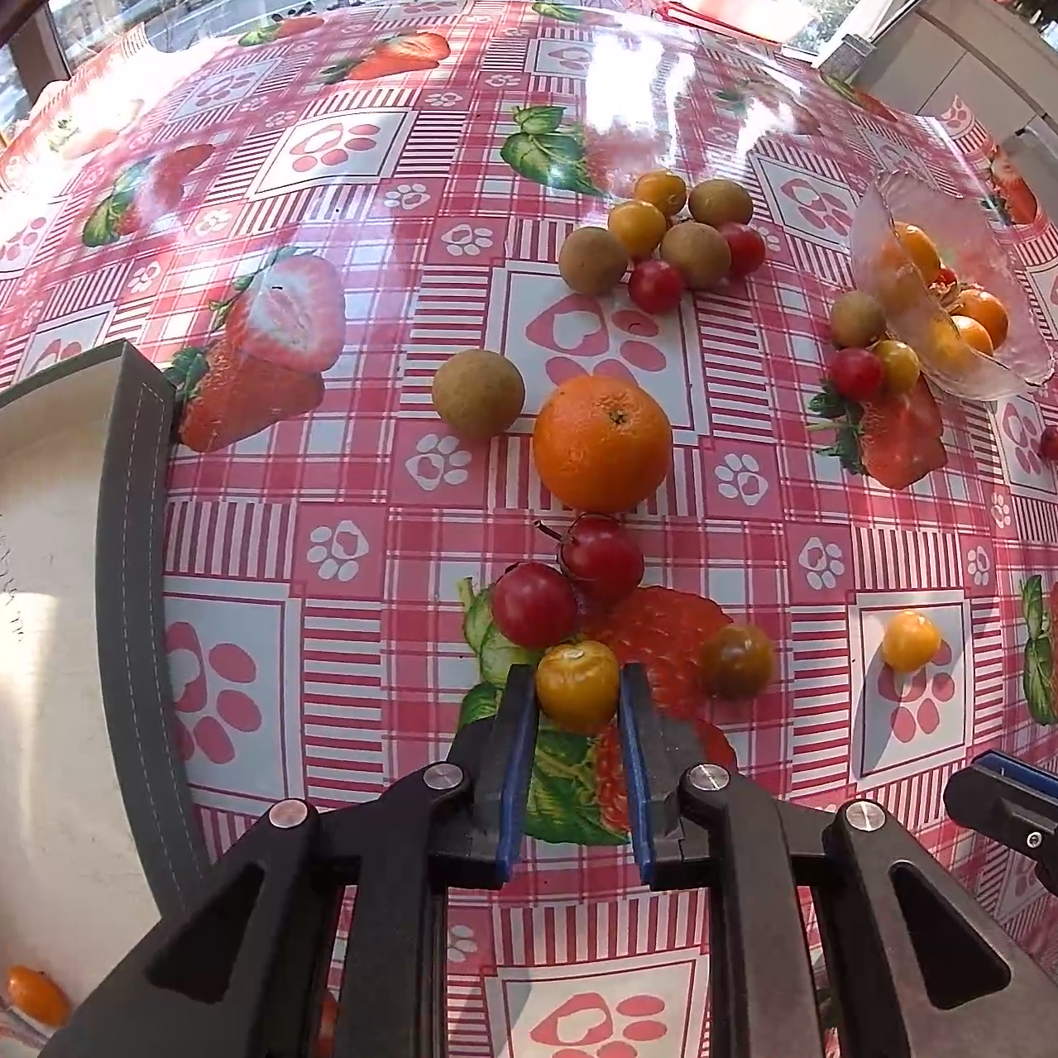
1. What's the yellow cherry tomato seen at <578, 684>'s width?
Close to 19 mm.
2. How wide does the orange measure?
It's about 38 mm across.
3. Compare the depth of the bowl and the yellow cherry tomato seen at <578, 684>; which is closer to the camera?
The nearer one is the yellow cherry tomato.
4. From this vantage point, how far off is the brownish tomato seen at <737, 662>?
Somewhere near 133 mm.
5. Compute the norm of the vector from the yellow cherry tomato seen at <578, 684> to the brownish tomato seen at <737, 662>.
approx 49 mm
